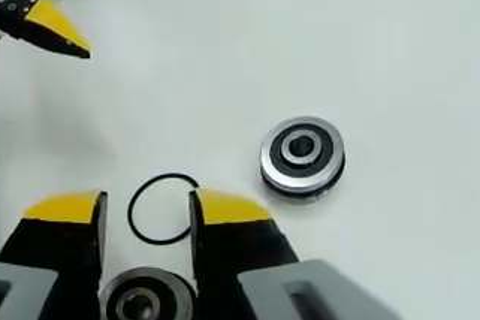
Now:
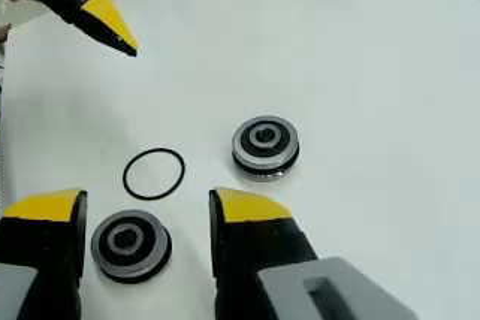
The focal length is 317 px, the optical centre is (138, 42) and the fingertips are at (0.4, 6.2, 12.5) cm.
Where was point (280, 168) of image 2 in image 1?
[324, 187]
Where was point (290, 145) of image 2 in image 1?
[335, 156]
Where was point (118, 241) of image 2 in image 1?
[129, 311]
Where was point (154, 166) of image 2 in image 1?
[165, 199]
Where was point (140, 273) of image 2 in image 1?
out of view
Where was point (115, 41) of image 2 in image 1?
[65, 46]
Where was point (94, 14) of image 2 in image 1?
[40, 22]
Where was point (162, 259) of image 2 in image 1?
out of view
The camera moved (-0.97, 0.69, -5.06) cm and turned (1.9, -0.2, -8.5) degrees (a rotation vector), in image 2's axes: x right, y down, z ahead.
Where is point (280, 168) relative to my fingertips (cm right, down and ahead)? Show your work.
In image 1: (324, 187)
Lens distortion: too large to triangulate
Depth: about 16.1 cm
Right of the camera: about 8.3 cm
Down from the camera: about 7.3 cm
Offset = (right, down, depth) - fingertips = (8.3, 7.3, 16.1) - (0.4, 6.2, 12.5) = (7.9, 1.1, 3.6) cm
Between the fingers? no
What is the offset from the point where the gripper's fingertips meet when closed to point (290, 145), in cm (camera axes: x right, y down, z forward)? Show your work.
In image 1: (335, 156)
Lens distortion: too large to triangulate
Depth: about 16.5 cm
Right of the camera: about 9.0 cm
Down from the camera: about 6.1 cm
Offset = (right, down, depth) - fingertips = (9.0, 6.1, 16.5) - (0.4, 6.2, 12.5) = (8.6, -0.1, 4.0) cm
Between the fingers? no
